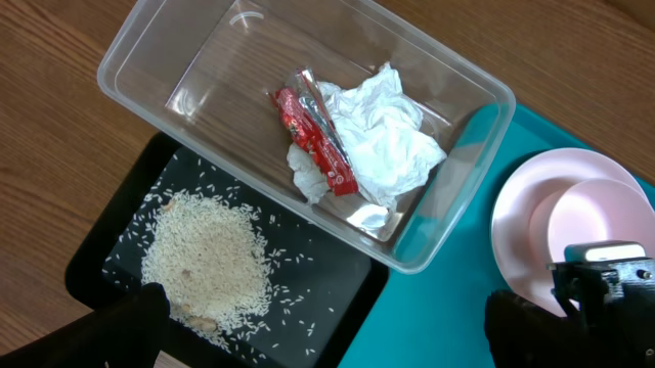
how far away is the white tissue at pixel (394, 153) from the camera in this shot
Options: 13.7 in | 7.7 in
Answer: 13.7 in
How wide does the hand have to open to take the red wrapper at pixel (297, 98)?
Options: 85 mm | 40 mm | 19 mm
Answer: 40 mm
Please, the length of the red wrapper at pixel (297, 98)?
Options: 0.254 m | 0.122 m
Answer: 0.122 m
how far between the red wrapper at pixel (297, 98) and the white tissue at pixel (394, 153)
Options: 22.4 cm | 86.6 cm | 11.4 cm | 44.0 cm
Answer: 11.4 cm
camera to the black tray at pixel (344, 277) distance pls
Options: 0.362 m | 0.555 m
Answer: 0.362 m
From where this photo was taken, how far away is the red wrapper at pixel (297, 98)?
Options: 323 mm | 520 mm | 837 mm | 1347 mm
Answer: 323 mm
